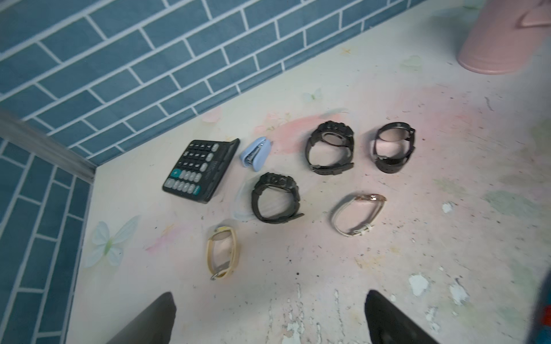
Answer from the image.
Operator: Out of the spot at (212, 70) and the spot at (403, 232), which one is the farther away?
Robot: From the camera's viewpoint, the farther of the spot at (212, 70) and the spot at (403, 232) is the spot at (212, 70).
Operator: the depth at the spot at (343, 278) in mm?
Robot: The depth of the spot at (343, 278) is 232 mm.
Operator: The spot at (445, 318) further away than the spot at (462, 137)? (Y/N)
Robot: N
